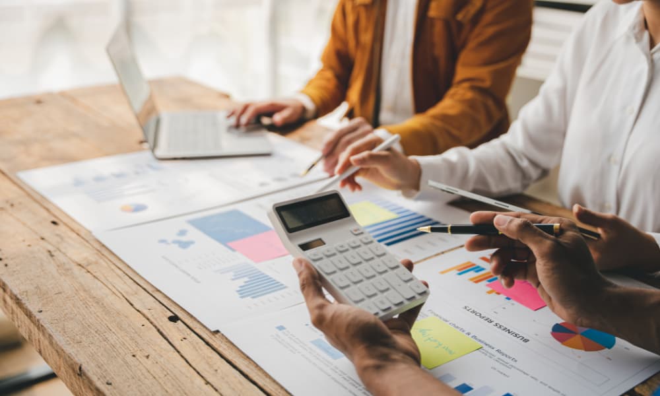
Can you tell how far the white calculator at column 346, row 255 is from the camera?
approximately 90.9cm
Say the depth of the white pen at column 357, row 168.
approximately 114.9cm
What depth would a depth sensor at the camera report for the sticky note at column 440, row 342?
approximately 87.9cm
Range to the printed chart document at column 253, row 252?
approximately 102.8cm
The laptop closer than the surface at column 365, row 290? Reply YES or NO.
NO
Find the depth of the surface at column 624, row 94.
approximately 115.2cm
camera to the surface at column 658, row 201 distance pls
approximately 112.2cm
